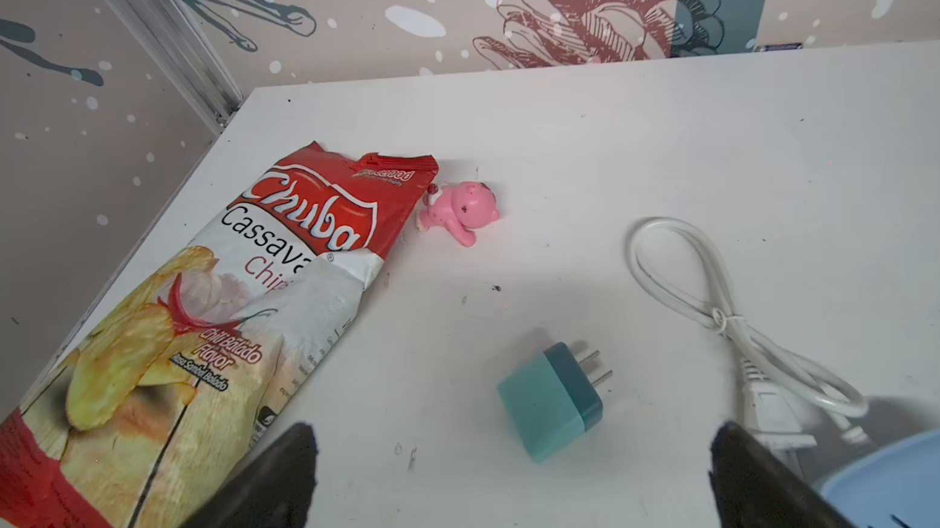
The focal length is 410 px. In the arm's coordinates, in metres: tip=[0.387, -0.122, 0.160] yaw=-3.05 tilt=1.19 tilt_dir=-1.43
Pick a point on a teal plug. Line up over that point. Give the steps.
Teal plug: at (546, 393)
Where the gripper would land: (537, 526)
Gap right in the picture ≈ 0.009 m
Gap up in the picture ≈ 0.050 m
Picture right, in the arm's axes = (cos(yaw), sin(yaw)) = (cos(-3.05), sin(-3.05)) = (-0.996, -0.091)
Picture up, in the arm's axes = (-sin(yaw), cos(yaw)) = (0.091, -0.996)
Move = gap right × picture right + gap up × picture up = 0.009 × (-0.996, -0.091) + 0.050 × (0.091, -0.996) = (-0.004, -0.051) m
Goal = tip + move = (0.387, -0.122) + (-0.004, -0.051) = (0.383, -0.173) m
Distance to move = √((-0.004)² + (-0.051)²) = 0.051 m
Lined up before the move (within 0.02 m)? 0.051 ≥ 0.02, so no
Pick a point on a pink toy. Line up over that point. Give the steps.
Pink toy: at (462, 205)
Where the gripper would land: (537, 526)
Gap right in the picture ≈ -0.046 m
Gap up in the picture ≈ 0.178 m
Picture right, in the arm's axes = (cos(yaw), sin(yaw)) = (cos(-3.05), sin(-3.05)) = (-0.996, -0.091)
Picture up, in the arm's axes = (-sin(yaw), cos(yaw)) = (0.091, -0.996)
Move = gap right × picture right + gap up × picture up = -0.046 × (-0.996, -0.091) + 0.178 × (0.091, -0.996) = (0.062, -0.173) m
Goal = tip + move = (0.387, -0.122) + (0.062, -0.173) = (0.449, -0.295) m
Distance to move = √(0.062² + (-0.173)²) = 0.184 m
Lined up before the move (within 0.02 m)? 0.184 ≥ 0.02, so no
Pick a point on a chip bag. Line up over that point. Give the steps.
Chip bag: at (127, 436)
Where the gripper would land: (537, 526)
Gap right in the picture ≈ -0.200 m
Gap up in the picture ≈ 0.031 m
Picture right, in the arm's axes = (cos(yaw), sin(yaw)) = (cos(-3.05), sin(-3.05)) = (-0.996, -0.091)
Picture up, in the arm's axes = (-sin(yaw), cos(yaw)) = (0.091, -0.996)
Move = gap right × picture right + gap up × picture up = -0.200 × (-0.996, -0.091) + 0.031 × (0.091, -0.996) = (0.202, -0.013) m
Goal = tip + move = (0.387, -0.122) + (0.202, -0.013) = (0.589, -0.135) m
Distance to move = √(0.202² + (-0.013)²) = 0.202 m
Lined up before the move (within 0.02 m)? 0.202 ≥ 0.02, so no
